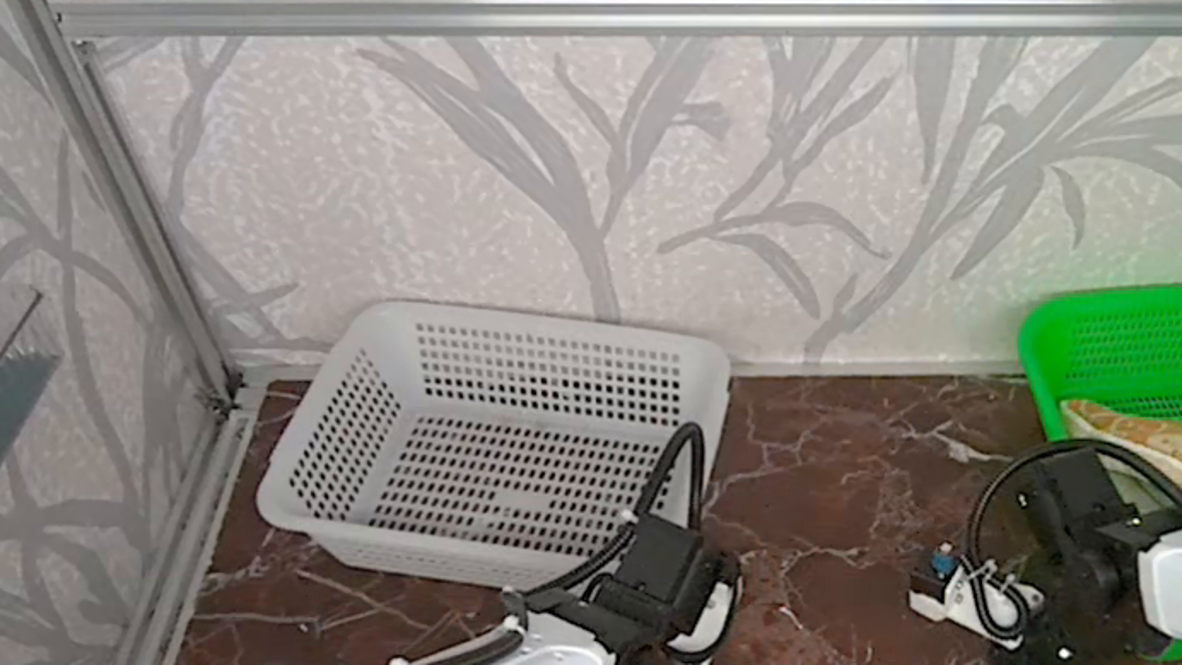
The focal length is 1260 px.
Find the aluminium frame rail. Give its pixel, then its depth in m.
(77, 7), 0.959 m
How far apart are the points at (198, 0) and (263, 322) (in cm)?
34.8
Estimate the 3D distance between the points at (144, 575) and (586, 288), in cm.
48.4
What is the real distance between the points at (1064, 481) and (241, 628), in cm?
68.4
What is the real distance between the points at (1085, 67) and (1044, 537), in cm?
42.6
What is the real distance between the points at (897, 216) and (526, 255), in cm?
34.6
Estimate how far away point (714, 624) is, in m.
0.84
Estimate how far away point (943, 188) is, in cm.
113.1
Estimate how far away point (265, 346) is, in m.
1.26
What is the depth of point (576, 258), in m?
1.18
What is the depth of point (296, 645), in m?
1.05
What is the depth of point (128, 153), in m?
1.06
